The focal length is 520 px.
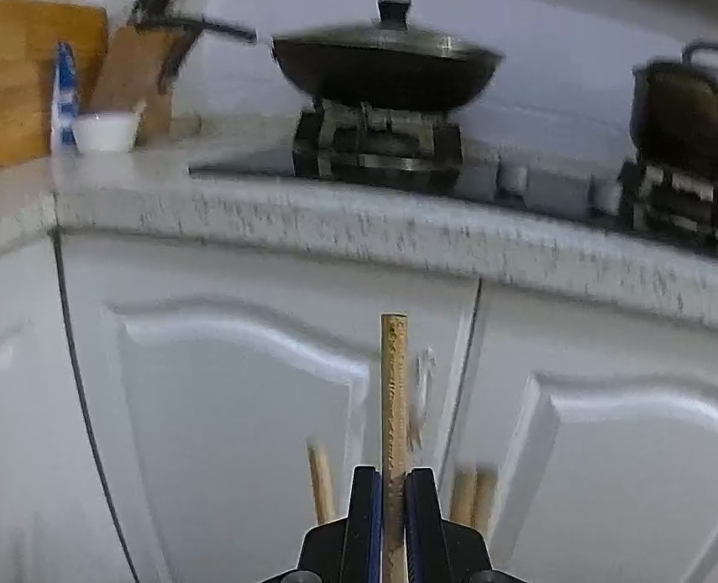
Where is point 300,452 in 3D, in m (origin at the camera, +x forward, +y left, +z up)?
(0.530, 0.064, -0.170)

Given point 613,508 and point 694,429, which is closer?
point 694,429

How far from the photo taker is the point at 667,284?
1.200ft

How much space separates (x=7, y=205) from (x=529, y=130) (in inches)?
32.70

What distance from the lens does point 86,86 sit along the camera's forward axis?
2.564 ft

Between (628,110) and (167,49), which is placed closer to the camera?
(167,49)

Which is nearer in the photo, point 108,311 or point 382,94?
point 108,311

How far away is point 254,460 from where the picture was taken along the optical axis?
1.805 feet

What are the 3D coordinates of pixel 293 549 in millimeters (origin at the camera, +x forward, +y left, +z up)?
(593, 87, -323)

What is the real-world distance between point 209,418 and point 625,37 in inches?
36.57

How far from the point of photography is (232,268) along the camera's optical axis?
470 mm

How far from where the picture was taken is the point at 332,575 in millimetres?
79

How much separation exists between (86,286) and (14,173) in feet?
0.822

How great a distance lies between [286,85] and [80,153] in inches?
16.85

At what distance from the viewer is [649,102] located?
0.572 meters

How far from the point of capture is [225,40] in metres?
0.953

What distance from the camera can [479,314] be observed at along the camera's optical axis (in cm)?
44.0

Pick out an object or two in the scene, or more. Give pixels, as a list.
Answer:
- upright chopstick (394, 451)
